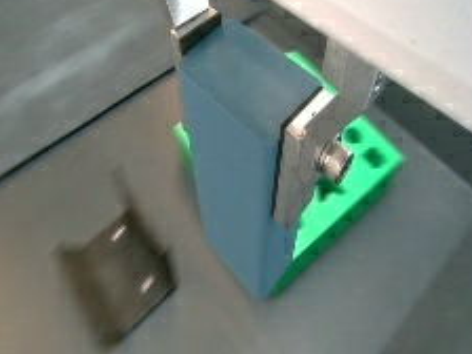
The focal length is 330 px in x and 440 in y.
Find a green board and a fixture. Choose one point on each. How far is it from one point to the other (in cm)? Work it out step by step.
Green board: pixel (352, 182), depth ≈ 43.5 cm
Fixture: pixel (121, 270), depth ≈ 43.6 cm
Difference across the image ≈ 32.0 cm
Depth difference = 43.6 - 43.5 = 0.1 cm
Distance = √(difference across the image² + depth difference²) = √(32.0² + 0.1²) = 32.0 cm
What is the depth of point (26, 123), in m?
0.521
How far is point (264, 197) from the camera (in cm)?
12.6
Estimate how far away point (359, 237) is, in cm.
45.7
